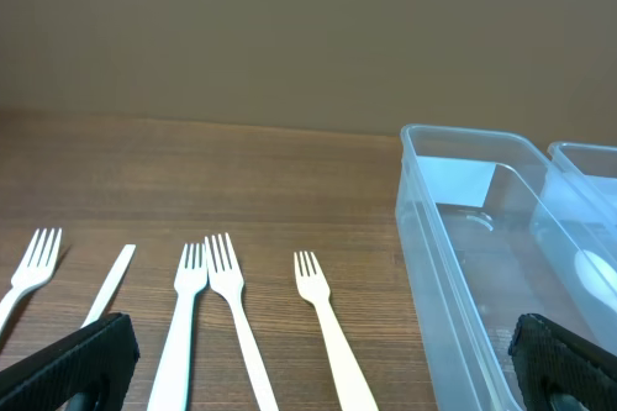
In the left-right direction, the container at column 515, row 252 is displaced from the claw by 19.0 cm right.
In the left-right direction, the white plastic fork at column 32, row 277 is displaced from the claw by 23.9 cm left.
In the left-right direction, the white spoon at column 600, row 278 is displaced from the claw by 21.5 cm right.
